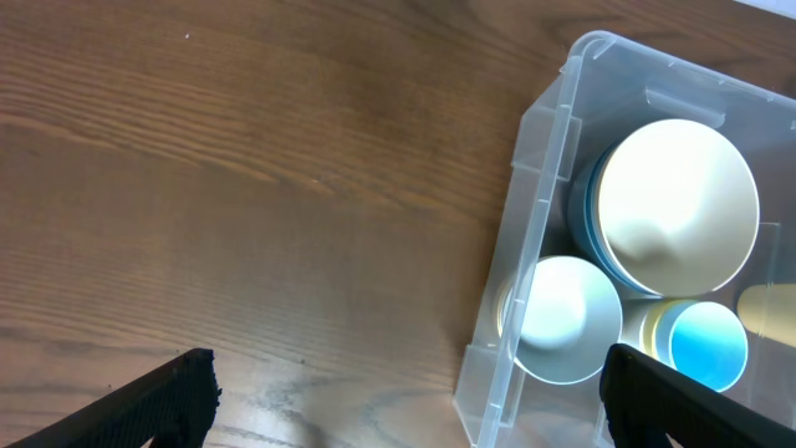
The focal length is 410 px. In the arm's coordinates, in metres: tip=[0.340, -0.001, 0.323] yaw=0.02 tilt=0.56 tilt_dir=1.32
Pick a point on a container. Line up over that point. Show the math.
Container: pixel (626, 86)
Spot straight below the gripper: (345, 282)
Offset right in the picture ~ 0.262 m
Offset up in the picture ~ 0.192 m
Picture right, in the arm's axes = (cos(yaw), sin(yaw)) = (cos(0.02), sin(0.02)) = (1.000, 0.020)
Picture up, in the arm's axes = (-sin(yaw), cos(yaw)) = (-0.020, 1.000)
Move = offset right * picture right + offset up * picture up = 0.262 * (1.000, 0.020) + 0.192 * (-0.020, 1.000) = (0.258, 0.197) m
New position = tip + move = (0.340, -0.001) + (0.258, 0.197) = (0.598, 0.196) m
Distance to move = sqrt(0.258**2 + 0.197**2) = 0.325 m
Lined up before the move (within 0.02 m)? 0.325 >= 0.02, so no
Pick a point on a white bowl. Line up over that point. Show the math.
White bowl: pixel (675, 191)
Spot straight below the gripper: (345, 282)
Offset right in the picture ~ 0.337 m
Offset up in the picture ~ 0.096 m
Picture right, in the arm's axes = (cos(yaw), sin(yaw)) = (cos(0.02), sin(0.02)) = (1.000, 0.020)
Picture up, in the arm's axes = (-sin(yaw), cos(yaw)) = (-0.020, 1.000)
Move = offset right * picture right + offset up * picture up = 0.337 * (1.000, 0.020) + 0.096 * (-0.020, 1.000) = (0.335, 0.103) m
New position = tip + move = (0.340, -0.001) + (0.335, 0.103) = (0.675, 0.102) m
Distance to move = sqrt(0.335**2 + 0.103**2) = 0.350 m
Lined up before the move (within 0.02 m)? 0.350 >= 0.02, so no
